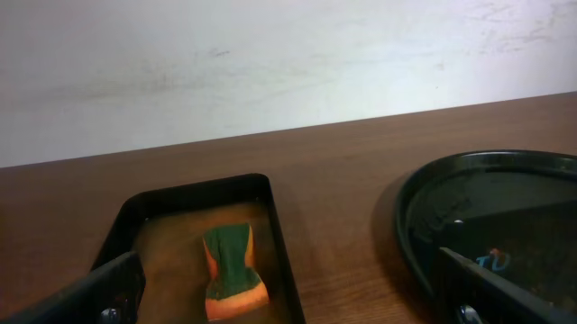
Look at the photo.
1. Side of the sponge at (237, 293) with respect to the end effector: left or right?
left
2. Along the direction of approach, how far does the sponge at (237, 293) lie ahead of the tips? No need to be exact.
11 centimetres
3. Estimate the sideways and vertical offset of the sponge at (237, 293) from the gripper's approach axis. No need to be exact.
4 centimetres to the left / 14 centimetres down
